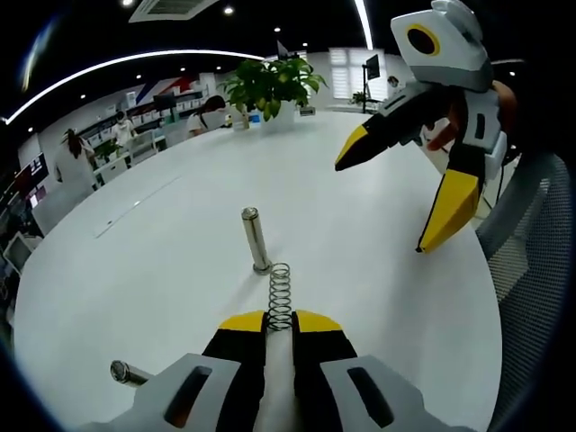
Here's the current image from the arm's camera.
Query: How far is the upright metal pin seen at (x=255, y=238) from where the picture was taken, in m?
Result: ~0.132m.
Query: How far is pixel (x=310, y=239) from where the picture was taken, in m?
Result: ~0.184m.
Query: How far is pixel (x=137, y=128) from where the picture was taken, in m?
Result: ~3.357m.
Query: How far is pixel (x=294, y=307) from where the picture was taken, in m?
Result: ~0.128m.
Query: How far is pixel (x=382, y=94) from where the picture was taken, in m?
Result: ~3.385m.
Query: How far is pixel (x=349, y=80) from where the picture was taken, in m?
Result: ~3.767m.
